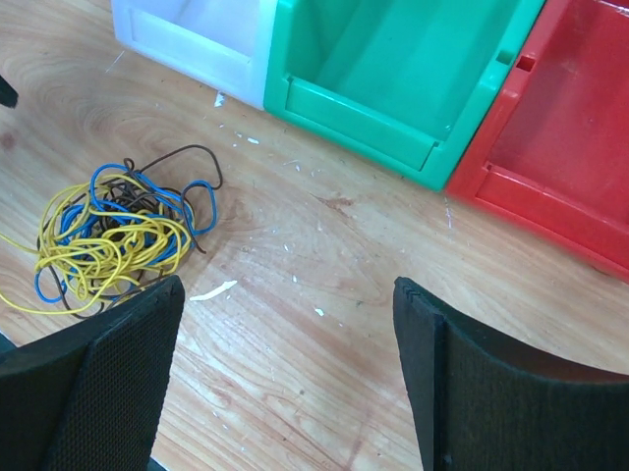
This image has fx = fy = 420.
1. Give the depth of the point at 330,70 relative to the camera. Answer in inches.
About 11.5 inches
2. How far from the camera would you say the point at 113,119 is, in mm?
About 311 millimetres
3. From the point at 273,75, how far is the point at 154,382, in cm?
About 18.7 centimetres
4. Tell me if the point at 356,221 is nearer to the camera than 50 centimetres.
Yes
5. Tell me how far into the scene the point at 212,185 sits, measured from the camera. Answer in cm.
About 29.2 centimetres
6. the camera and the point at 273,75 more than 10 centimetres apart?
Yes
